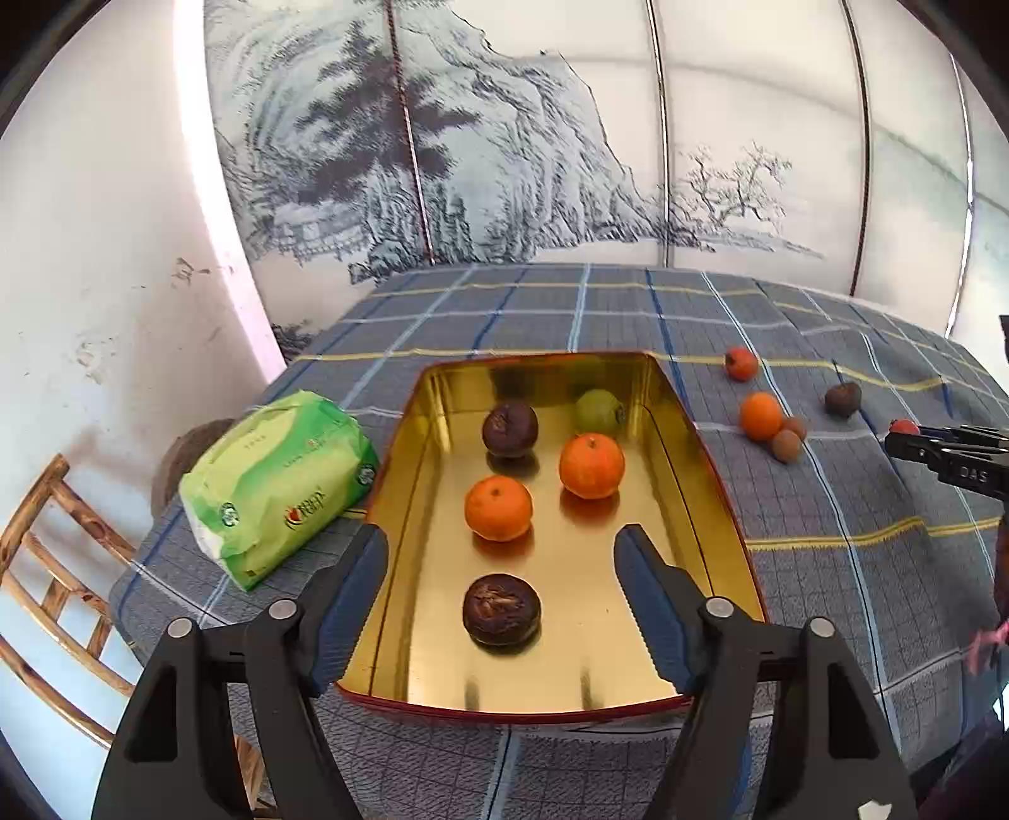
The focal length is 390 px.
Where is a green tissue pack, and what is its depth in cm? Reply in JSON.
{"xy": [296, 462], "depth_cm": 21.8}
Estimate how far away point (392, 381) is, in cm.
37.8
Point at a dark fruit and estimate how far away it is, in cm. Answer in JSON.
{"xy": [499, 605], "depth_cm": 16.4}
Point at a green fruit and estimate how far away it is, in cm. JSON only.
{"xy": [597, 411], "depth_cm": 25.6}
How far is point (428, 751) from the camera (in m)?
0.128
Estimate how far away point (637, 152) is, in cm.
57.4
